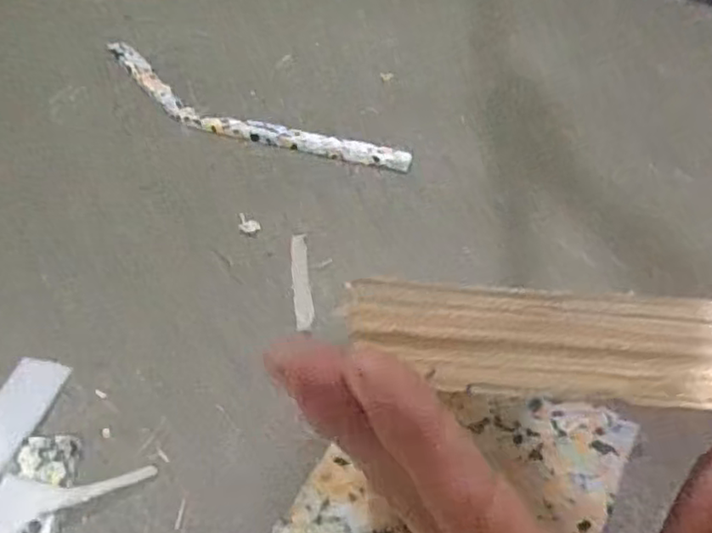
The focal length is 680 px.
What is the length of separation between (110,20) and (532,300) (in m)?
1.072

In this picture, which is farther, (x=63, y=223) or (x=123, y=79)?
(x=123, y=79)

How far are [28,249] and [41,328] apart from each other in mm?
123

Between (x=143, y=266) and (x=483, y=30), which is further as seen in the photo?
(x=483, y=30)

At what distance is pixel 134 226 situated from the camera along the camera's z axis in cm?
78.4

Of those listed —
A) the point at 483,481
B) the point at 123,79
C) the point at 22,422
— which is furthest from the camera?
the point at 123,79

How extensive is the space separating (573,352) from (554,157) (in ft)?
2.376

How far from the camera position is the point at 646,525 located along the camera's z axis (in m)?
0.557

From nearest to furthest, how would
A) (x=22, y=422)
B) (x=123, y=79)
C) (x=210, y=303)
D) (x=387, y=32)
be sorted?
(x=22, y=422) < (x=210, y=303) < (x=123, y=79) < (x=387, y=32)

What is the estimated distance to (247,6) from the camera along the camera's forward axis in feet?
3.521

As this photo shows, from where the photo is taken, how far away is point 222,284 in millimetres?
733

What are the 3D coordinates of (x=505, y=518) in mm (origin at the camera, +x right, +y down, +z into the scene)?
(35, 59, 158)

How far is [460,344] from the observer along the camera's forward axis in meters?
0.170

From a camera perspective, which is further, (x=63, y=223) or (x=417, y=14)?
(x=417, y=14)

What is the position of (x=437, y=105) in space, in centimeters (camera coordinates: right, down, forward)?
(11.2, -22.0, 92.7)

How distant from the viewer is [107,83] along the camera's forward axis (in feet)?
3.102

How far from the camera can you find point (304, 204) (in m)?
0.801

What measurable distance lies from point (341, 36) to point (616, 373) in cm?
96.4

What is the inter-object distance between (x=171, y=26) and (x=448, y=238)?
1.890ft

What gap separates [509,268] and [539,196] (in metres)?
0.107

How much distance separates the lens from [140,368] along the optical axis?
65.9 centimetres

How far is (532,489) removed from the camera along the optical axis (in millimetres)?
562

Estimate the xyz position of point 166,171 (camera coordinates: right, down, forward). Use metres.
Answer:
(-0.233, -0.116, 0.833)
